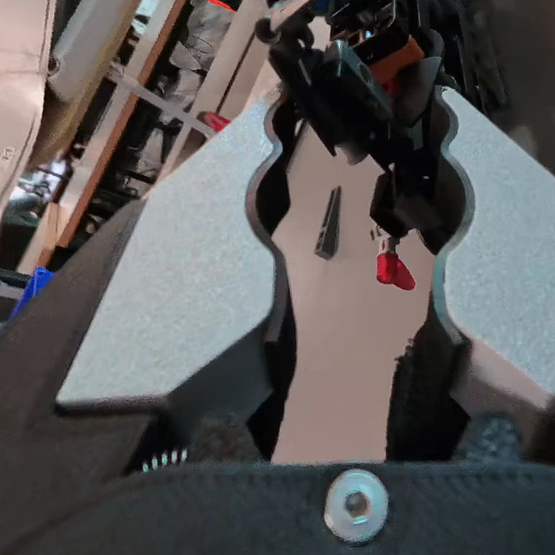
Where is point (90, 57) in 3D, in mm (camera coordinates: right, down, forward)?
(-132, -159, 369)

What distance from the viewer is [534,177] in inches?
3.54

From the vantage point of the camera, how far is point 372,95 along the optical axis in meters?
0.124

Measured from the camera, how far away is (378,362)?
0.257 m

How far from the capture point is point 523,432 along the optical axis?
0.218 feet

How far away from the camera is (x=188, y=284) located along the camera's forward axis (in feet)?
0.271

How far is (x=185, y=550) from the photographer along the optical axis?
2.20 inches

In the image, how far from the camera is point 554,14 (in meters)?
0.203

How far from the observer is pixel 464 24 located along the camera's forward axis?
0.628ft

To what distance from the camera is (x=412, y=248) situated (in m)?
0.252
